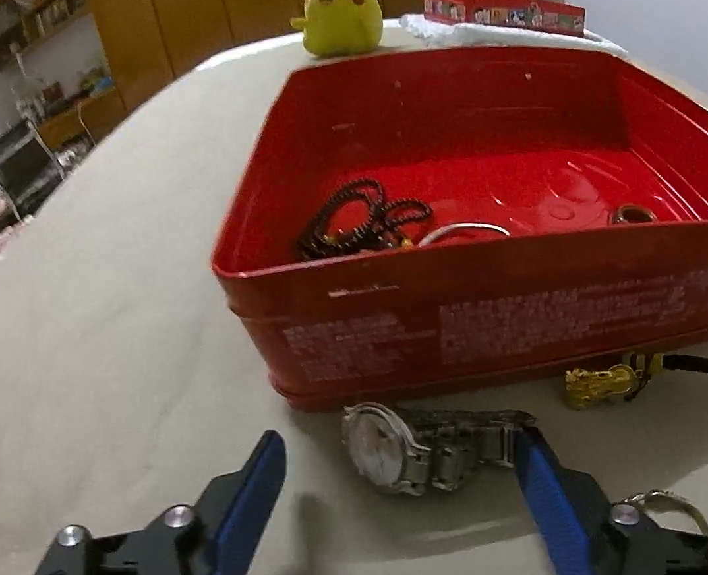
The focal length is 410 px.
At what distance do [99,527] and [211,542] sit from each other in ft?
0.33

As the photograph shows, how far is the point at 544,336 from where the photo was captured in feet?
0.38

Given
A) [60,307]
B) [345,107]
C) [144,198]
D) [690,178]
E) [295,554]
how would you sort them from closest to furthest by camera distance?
1. [295,554]
2. [690,178]
3. [60,307]
4. [345,107]
5. [144,198]

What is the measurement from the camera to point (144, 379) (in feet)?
0.55

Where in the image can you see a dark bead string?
(361,223)

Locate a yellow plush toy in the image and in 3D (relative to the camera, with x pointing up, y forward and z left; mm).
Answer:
(341, 14), at (409, 505, 30)

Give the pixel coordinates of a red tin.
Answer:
(532,314)

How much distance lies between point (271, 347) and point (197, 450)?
0.06 m

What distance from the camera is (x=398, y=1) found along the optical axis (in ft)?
6.81

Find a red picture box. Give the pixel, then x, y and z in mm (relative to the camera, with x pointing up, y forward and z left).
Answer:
(502, 12), at (464, 521, -225)

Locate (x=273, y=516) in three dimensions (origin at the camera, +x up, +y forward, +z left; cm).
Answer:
(-7.4, 11.6, 2.9)

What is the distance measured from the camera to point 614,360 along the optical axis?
125 mm

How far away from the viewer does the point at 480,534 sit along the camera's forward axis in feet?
0.33

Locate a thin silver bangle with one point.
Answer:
[467, 228]

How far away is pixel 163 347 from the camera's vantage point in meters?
0.18

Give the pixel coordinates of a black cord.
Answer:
(606, 384)

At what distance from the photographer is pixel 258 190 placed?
0.15m

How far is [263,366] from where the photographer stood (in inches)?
6.37

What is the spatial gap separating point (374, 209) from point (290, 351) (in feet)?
0.39

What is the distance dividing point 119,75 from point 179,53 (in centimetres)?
39.1

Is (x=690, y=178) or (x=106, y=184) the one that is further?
(x=106, y=184)

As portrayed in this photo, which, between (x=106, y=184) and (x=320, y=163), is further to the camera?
(x=106, y=184)

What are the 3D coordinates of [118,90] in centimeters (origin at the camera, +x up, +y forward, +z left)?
(113.9, 181.4, 135.4)
